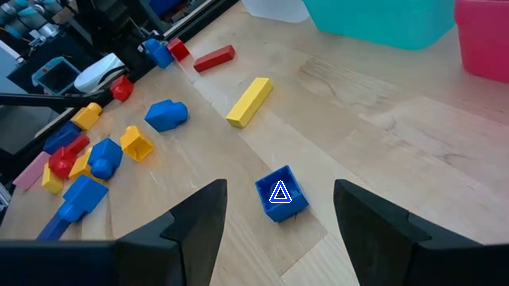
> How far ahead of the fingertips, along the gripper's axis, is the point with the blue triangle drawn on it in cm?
8.8 cm.
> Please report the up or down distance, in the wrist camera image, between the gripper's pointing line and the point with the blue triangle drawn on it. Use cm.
Down 5.4 cm.
